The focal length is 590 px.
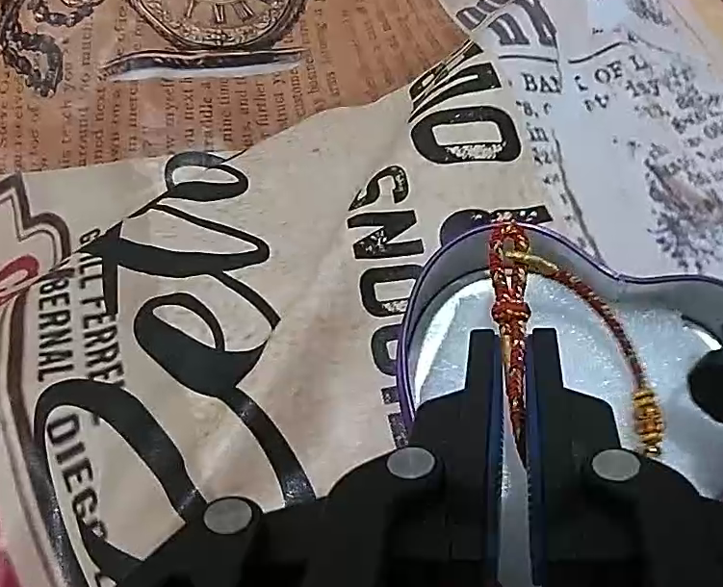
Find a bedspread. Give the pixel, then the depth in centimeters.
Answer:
(209, 118), 31.4 centimeters

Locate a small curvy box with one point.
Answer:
(406, 350)

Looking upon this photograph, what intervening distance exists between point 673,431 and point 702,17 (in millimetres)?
257

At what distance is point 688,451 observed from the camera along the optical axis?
13.2cm

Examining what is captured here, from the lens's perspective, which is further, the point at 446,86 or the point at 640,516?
the point at 446,86

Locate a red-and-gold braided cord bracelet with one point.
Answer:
[512, 312]

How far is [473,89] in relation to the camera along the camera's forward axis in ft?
0.713

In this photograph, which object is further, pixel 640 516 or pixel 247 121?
pixel 247 121

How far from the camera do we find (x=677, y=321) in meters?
0.146

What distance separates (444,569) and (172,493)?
0.350 ft

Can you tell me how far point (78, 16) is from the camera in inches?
11.83

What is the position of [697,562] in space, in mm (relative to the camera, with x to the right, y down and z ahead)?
(37, 34, 57)

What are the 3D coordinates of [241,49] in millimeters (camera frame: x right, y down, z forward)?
(-80, -144, 337)

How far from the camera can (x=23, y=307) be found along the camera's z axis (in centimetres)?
19.5

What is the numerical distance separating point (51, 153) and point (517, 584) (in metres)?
0.312

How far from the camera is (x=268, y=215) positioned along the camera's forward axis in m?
0.236

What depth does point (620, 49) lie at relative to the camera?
9.03 inches

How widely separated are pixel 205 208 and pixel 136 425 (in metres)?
0.109

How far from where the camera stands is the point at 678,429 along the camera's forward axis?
0.134 metres

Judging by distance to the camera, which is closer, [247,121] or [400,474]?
[400,474]
